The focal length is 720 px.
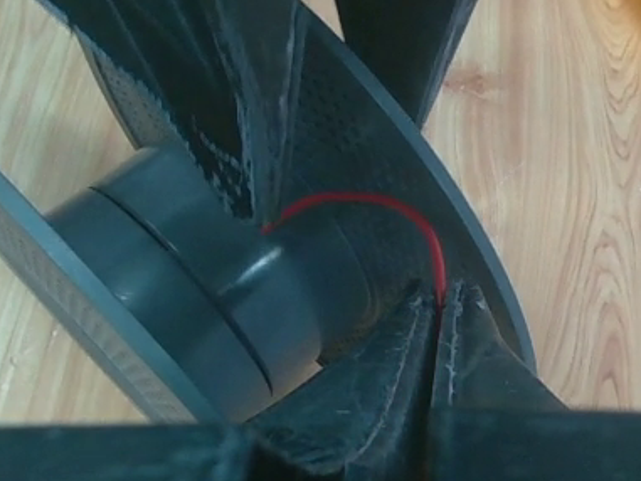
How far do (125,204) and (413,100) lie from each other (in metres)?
0.079

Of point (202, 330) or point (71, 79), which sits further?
point (71, 79)

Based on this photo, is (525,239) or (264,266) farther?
(525,239)

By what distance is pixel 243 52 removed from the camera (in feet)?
0.332

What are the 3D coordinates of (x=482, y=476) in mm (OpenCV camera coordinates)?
(7, 11, 32)

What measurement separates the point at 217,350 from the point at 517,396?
0.106 m

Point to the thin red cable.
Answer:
(344, 199)

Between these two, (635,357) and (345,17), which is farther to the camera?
(635,357)

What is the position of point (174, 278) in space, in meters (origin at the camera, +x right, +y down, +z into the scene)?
(-0.033, 0.009, 0.180)

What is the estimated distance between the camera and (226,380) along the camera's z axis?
182mm

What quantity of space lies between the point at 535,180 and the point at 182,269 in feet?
0.807

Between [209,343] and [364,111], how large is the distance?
70mm

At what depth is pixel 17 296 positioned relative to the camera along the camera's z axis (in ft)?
1.019

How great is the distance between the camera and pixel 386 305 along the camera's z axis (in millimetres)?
185

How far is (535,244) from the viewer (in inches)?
14.31

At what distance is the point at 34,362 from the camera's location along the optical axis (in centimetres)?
30.5

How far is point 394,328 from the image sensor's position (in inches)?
4.58

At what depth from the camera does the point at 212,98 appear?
0.123 m
